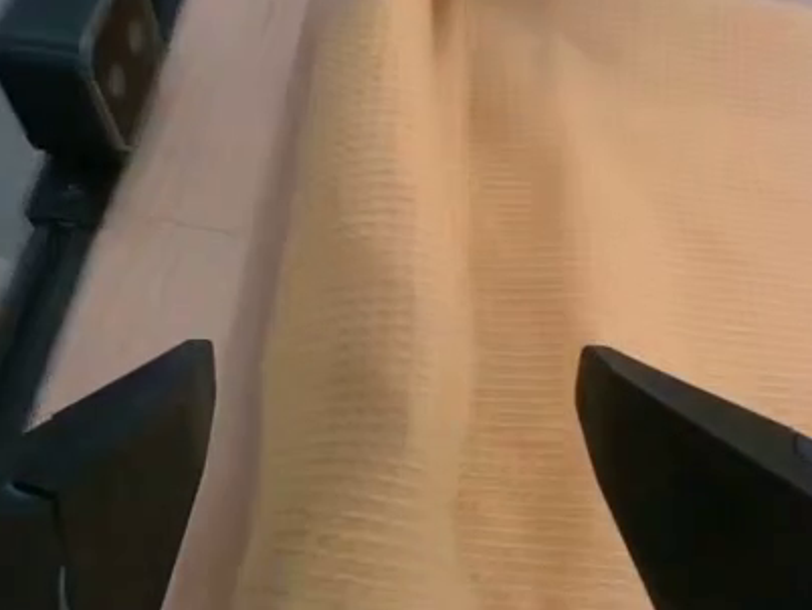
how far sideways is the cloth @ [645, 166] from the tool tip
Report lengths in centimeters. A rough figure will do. 10 to the right
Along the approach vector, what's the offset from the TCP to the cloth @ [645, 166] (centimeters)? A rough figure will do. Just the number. 14
